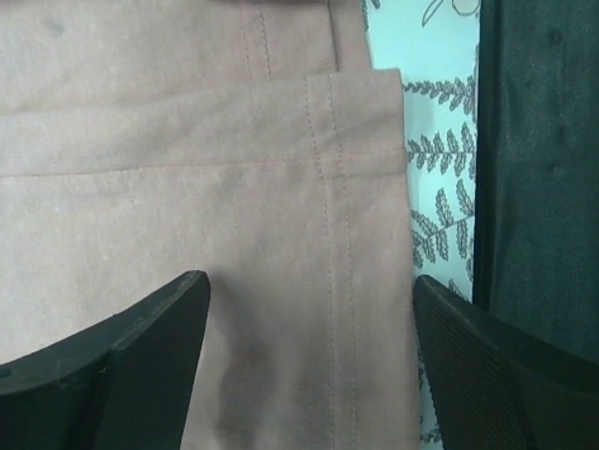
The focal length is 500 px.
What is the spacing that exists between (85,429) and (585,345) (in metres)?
0.139

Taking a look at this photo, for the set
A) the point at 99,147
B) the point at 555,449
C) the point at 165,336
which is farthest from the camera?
the point at 99,147

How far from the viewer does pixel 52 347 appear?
9.0 centimetres

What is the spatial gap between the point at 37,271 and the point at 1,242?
0.052 feet

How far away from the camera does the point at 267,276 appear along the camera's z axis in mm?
158

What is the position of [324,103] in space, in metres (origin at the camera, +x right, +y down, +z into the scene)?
(0.008, -0.037, 0.149)

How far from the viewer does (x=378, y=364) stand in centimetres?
15.4

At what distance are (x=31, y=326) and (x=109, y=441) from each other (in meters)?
0.110

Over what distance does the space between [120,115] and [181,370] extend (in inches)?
3.31

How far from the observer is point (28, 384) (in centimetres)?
6.6

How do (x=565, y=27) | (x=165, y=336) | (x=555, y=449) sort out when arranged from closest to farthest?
1. (x=555, y=449)
2. (x=165, y=336)
3. (x=565, y=27)

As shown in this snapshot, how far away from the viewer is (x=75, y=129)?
16.2 cm

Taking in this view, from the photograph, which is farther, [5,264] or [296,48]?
[5,264]

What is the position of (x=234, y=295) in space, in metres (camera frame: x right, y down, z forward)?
(-0.021, 0.023, 0.160)

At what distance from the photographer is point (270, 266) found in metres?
0.157

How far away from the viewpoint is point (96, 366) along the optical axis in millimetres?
79

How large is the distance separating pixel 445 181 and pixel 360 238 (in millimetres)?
31

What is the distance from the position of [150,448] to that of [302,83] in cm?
10.5

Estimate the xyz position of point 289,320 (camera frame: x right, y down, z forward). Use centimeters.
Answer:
(-0.3, 3.0, 15.7)

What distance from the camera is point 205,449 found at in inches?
6.59

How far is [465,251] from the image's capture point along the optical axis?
0.149 meters

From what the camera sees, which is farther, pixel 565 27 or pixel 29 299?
pixel 29 299

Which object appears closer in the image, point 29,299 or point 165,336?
point 165,336
